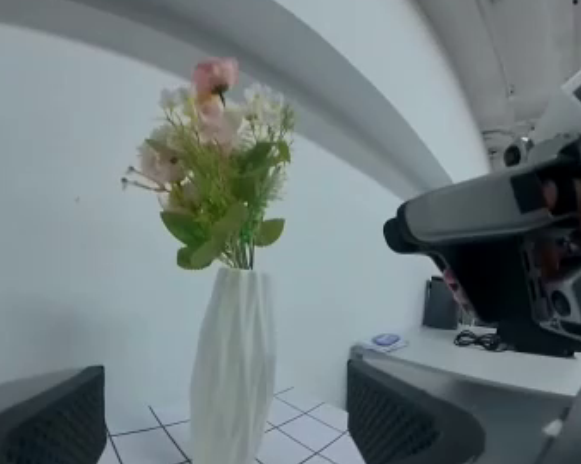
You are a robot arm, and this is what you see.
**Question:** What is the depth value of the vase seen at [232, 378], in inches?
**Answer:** I'd say 7.0 inches.

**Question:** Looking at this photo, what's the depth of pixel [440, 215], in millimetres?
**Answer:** 137 millimetres or so.

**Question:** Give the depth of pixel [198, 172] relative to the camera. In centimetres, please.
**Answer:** 19.5 centimetres, roughly.

